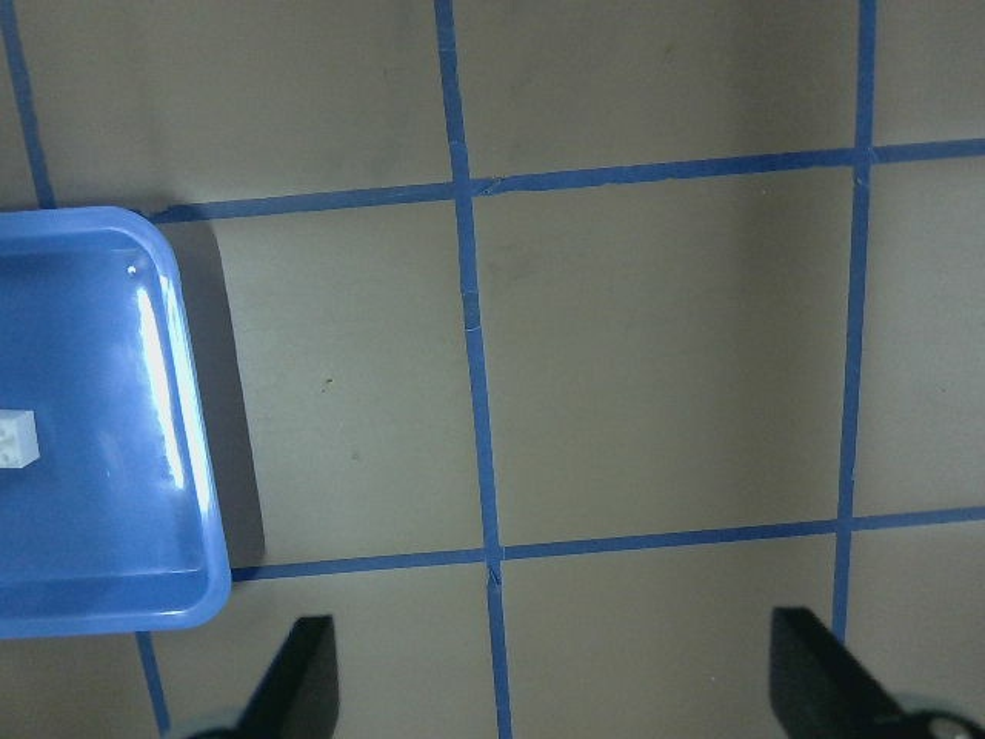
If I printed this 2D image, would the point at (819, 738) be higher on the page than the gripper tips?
No.
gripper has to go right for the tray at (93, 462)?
no
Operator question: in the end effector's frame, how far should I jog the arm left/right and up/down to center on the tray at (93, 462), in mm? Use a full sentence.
In gripper coordinates, pointing the fingers straight at the tray at (93, 462) calls for a shift of 272 mm left and 35 mm down.
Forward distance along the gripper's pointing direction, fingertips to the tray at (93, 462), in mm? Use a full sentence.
The tray at (93, 462) lies ahead of the gripper tips, along the gripper axis, by 297 mm.
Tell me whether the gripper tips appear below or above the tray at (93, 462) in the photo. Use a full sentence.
The gripper tips appear below the tray at (93, 462) in the photo.
